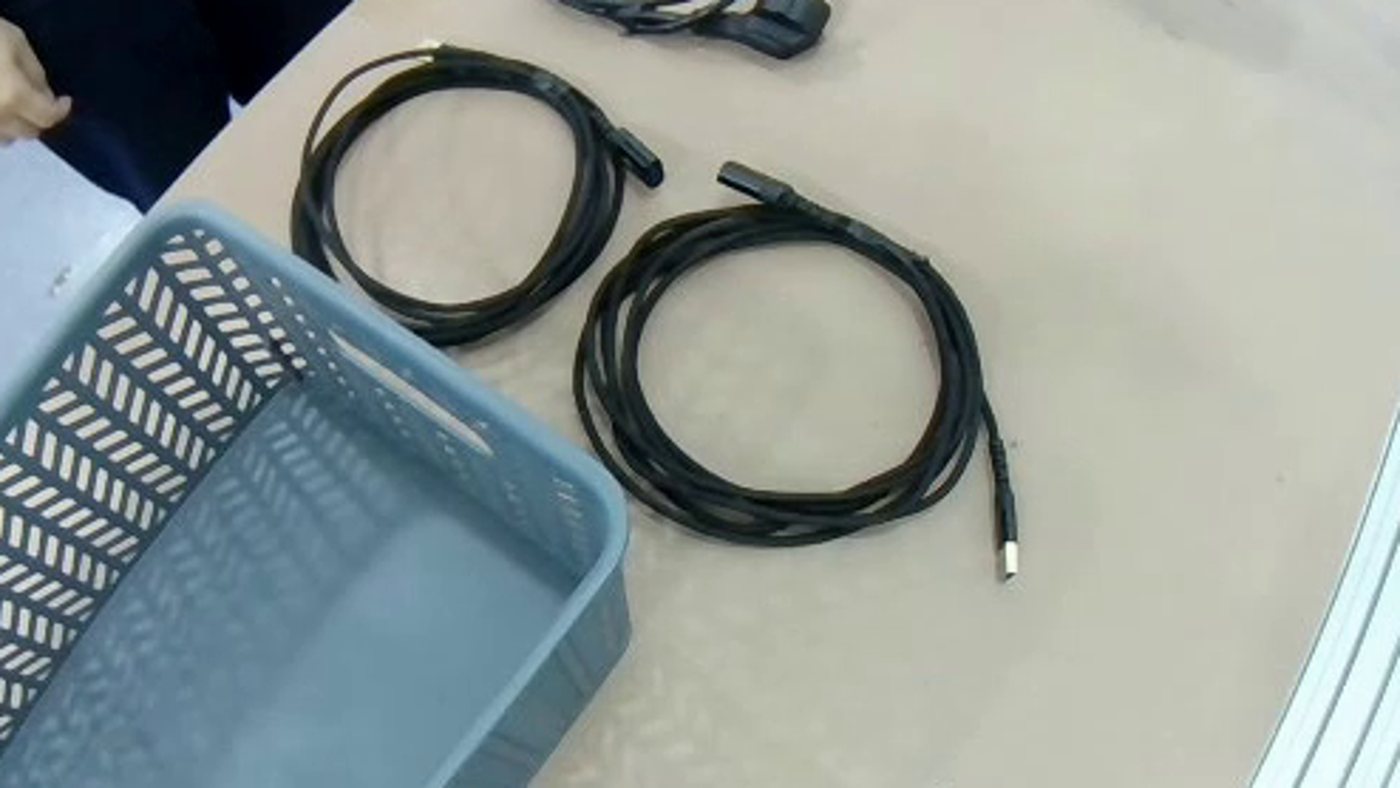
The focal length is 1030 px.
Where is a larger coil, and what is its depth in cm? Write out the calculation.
Pixel: (783, 372)
Edges: (582, 333), (981, 384)
Size in pixels = sqrt((981 - 582)**2 + (384 - 333)**2) = 402 px
Real size ~ 17.0 cm
Distance = focal length * real size / size in pixels = 1030 * 17.0 / 402 = 43.6 cm
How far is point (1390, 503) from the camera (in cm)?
52.6
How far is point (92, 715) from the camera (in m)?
0.414
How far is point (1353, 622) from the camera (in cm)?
51.0
